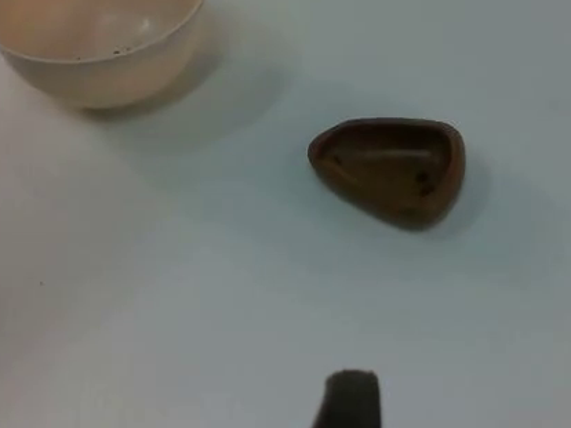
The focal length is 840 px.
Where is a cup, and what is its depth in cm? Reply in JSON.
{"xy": [392, 169], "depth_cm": 50.6}
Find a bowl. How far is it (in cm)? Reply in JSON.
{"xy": [95, 13], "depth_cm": 59.8}
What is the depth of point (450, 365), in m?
0.425
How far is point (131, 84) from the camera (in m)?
0.521
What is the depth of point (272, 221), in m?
0.493
